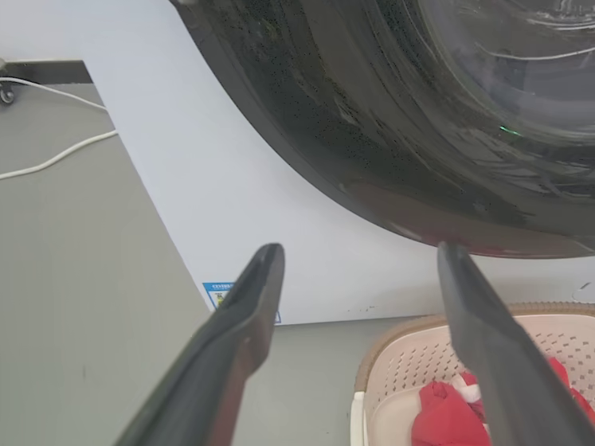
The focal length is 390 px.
<question>Does the point at (405, 261) fall at a range of less than 100 cm from the camera? True or false?</question>
<answer>true</answer>
<question>What's the spatial distance between the point at (335, 416) and the point at (399, 209) in cm?</question>
<answer>~31 cm</answer>
<question>Depth-wise, the point at (518, 283) or the point at (399, 209): which comes first?</question>
<answer>The point at (399, 209) is closer to the camera.</answer>
